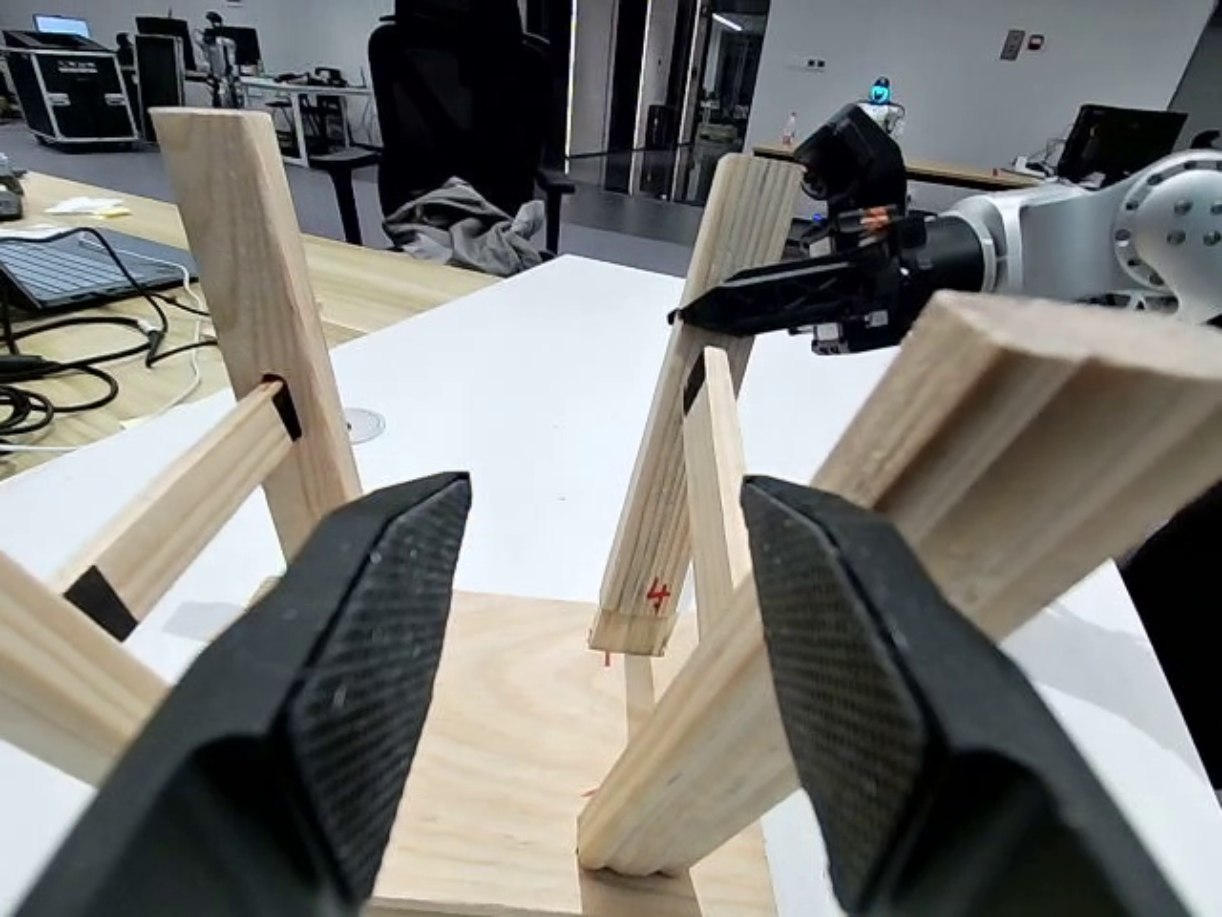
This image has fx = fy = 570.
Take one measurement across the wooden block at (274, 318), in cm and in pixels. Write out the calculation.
Physical size ≈ 3.3 cm
Edges: (218, 335), (315, 307)
Apparent size = √((315 − 218)² + (335 − 307)²) = 101 px
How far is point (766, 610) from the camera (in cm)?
8.7
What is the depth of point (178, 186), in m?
0.171
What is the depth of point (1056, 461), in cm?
7.1
